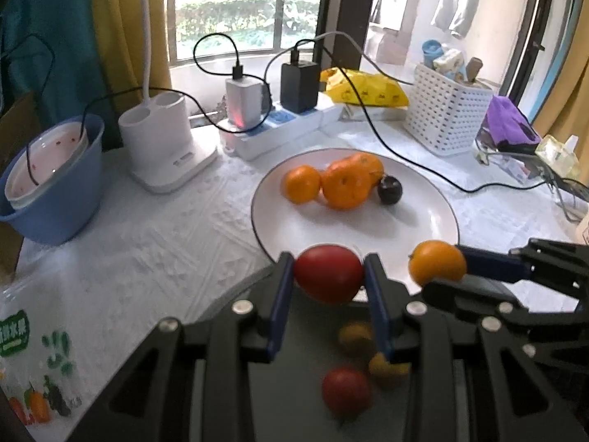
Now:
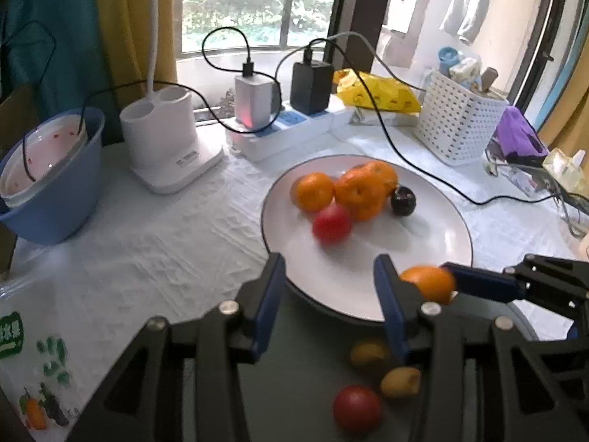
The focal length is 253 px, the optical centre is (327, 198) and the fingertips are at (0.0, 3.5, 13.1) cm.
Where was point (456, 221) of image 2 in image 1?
[444, 208]
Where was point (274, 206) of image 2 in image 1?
[264, 199]
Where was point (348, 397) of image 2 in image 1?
[337, 379]
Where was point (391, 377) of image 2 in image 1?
[379, 359]
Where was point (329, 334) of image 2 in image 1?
[316, 315]
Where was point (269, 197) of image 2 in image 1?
[258, 191]
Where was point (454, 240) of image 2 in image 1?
[441, 227]
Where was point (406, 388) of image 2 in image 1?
[393, 369]
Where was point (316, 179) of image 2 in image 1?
[303, 171]
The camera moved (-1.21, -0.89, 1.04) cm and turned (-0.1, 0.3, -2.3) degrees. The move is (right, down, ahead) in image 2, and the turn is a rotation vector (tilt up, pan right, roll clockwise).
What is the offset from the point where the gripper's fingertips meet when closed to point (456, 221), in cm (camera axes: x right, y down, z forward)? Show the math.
Match in image 1: (444, 208)
Lens distortion: too large to triangulate
Estimated depth: about 21.3 cm
Right of the camera: about 12.1 cm
Down from the camera: about 2.1 cm
Offset = (right, down, depth) - fingertips = (12.1, 2.1, 21.3) - (0.0, 3.5, 13.1) = (12.1, -1.4, 8.2) cm
Would closing now pinch that exact spot? no
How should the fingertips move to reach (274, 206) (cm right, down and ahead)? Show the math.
Match in image 1: (264, 199)
Lens distortion: too large to triangulate
Estimated depth: about 19.7 cm
Right of the camera = (x - centre x) * depth / focal length = (274 - 327) * 19.7 / 253 = -4.1 cm
Down from the camera = (y - centre y) * depth / focal length = (206 - 198) * 19.7 / 253 = 0.6 cm
Offset = (right, down, depth) - fingertips = (-4.1, 0.6, 19.7) - (0.0, 3.5, 13.1) = (-4.1, -2.9, 6.6) cm
Would closing now pinch that exact spot? no
